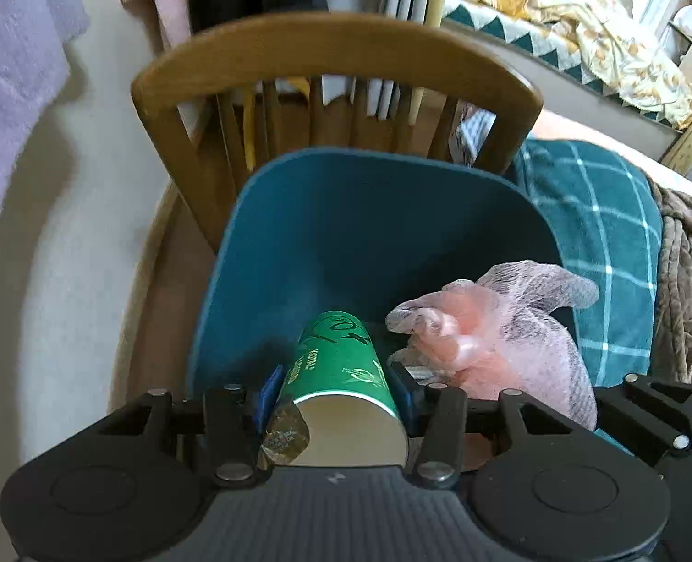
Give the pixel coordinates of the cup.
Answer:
(338,363)

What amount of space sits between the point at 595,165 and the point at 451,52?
34.9 centimetres

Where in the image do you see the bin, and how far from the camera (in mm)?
(338, 221), 305 mm

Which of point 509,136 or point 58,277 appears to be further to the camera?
point 58,277

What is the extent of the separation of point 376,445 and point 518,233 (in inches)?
8.84

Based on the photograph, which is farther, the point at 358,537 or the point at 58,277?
the point at 58,277

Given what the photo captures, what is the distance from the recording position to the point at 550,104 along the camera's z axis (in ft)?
4.122

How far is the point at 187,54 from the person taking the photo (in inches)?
10.36

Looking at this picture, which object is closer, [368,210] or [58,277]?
[368,210]

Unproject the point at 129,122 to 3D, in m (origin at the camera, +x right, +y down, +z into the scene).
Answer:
(-0.598, -0.446, 0.739)

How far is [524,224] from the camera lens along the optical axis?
0.243 m

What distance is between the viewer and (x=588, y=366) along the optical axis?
35.4 centimetres

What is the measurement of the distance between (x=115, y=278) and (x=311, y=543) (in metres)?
0.983

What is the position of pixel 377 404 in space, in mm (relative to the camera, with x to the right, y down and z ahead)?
(9, 35, 94)

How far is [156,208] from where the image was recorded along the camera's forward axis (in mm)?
1001

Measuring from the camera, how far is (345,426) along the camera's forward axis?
0.300 ft

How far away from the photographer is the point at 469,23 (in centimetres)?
96.8

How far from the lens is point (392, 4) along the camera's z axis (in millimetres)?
846

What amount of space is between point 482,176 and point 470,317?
5.42 inches
